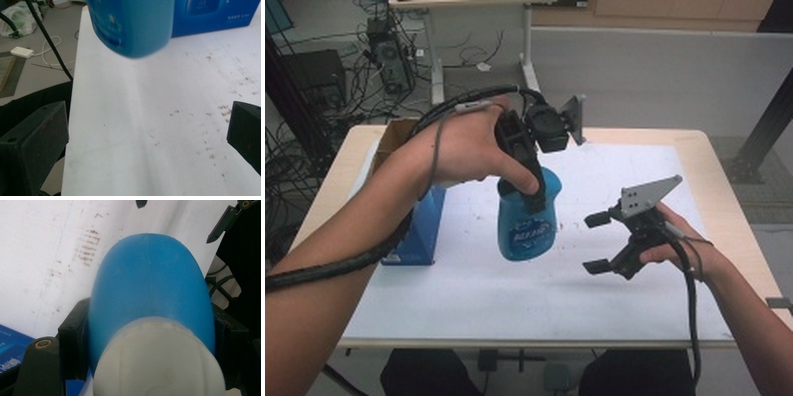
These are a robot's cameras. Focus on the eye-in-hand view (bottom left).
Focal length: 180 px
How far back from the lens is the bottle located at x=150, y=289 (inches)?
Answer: 2.8 inches
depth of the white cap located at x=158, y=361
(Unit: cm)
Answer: 5.3 centimeters
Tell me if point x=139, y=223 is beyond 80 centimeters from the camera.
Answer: no
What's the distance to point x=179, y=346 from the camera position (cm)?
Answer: 5.5 centimeters
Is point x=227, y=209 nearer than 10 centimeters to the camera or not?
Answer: no
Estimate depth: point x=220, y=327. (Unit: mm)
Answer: 78 millimeters
